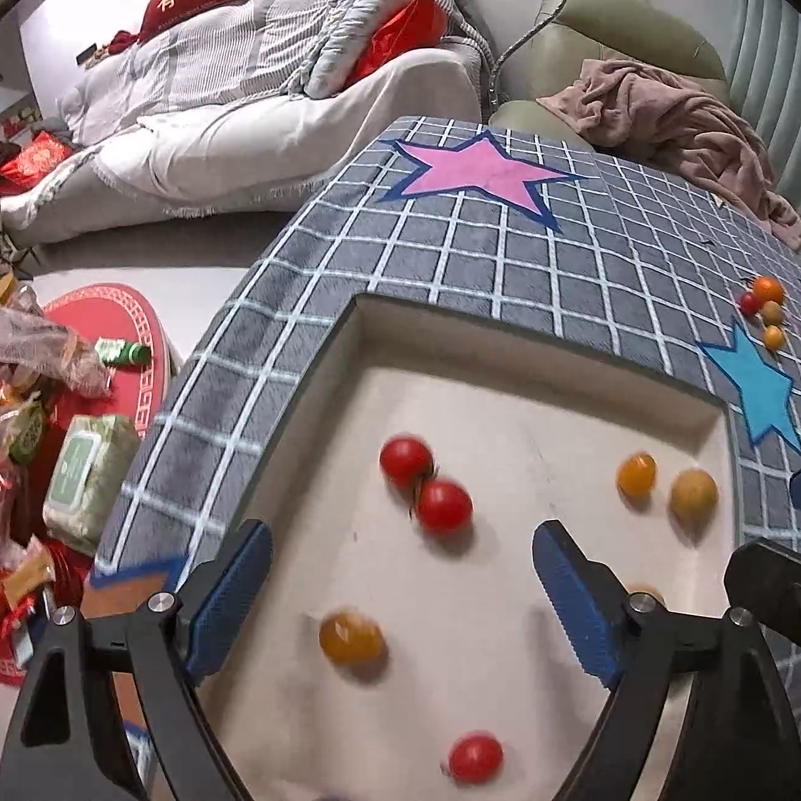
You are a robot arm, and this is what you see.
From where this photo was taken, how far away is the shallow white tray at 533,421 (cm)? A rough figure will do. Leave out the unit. 18
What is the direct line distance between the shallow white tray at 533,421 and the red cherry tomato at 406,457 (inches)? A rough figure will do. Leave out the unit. 3
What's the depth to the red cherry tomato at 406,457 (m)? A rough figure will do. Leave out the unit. 0.15
